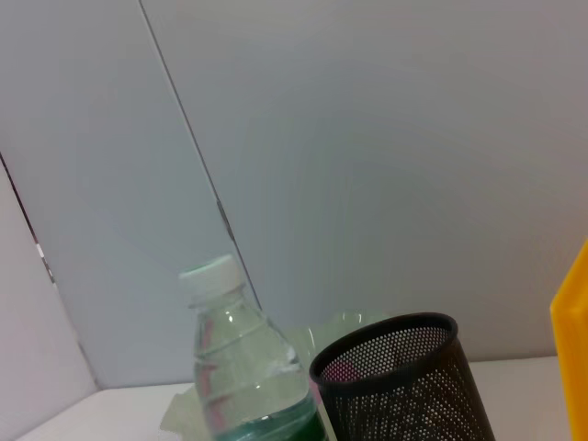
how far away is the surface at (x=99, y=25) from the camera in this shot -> 63.3 cm
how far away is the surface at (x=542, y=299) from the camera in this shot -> 44.0 cm
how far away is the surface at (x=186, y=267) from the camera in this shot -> 67.1 cm
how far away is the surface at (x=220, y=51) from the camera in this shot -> 54.7 cm
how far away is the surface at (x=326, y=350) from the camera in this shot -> 32.3 cm
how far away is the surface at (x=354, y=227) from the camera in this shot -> 51.9 cm
